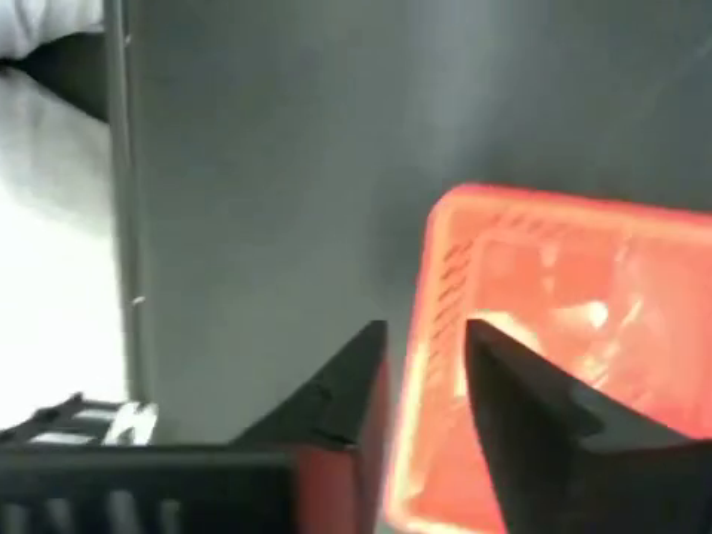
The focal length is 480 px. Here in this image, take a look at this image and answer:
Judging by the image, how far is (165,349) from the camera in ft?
0.772

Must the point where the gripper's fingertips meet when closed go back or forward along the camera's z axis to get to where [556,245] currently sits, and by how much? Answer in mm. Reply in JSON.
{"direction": "forward", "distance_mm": 79}

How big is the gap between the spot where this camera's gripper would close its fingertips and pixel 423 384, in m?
0.102

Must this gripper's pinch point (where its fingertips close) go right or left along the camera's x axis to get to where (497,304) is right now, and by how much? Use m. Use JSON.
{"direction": "right", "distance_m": 0.040}

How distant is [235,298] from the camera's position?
0.734 ft

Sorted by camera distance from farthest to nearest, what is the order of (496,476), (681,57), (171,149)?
1. (171,149)
2. (681,57)
3. (496,476)

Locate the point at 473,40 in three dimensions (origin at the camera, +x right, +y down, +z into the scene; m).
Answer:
(0.047, -0.090, 0.187)

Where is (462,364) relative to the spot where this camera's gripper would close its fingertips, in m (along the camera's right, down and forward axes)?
(0.027, 0.024, 0.095)

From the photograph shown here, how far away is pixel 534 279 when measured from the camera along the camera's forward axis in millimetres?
190

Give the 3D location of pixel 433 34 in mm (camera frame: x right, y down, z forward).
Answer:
(32, -94, 190)

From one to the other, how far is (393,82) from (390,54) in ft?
0.037

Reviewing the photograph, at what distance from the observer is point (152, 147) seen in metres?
0.224

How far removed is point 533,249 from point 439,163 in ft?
0.170

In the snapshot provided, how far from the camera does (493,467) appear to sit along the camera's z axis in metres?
0.085

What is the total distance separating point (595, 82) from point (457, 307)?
0.104m

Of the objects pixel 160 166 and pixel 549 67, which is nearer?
pixel 549 67

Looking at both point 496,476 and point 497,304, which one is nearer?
point 496,476

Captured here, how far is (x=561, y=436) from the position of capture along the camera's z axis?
59 millimetres

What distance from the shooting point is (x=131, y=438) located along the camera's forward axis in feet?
0.791

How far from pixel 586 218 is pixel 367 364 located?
14.0 cm

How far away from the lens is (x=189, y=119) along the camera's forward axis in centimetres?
21.8

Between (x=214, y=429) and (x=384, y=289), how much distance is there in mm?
108

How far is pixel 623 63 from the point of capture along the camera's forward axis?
17.5 cm

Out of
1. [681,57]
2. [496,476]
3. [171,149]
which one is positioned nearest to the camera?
[496,476]

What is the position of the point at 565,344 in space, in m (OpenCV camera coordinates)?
(0.086, 0.032, 0.191)

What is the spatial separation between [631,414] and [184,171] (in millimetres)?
206
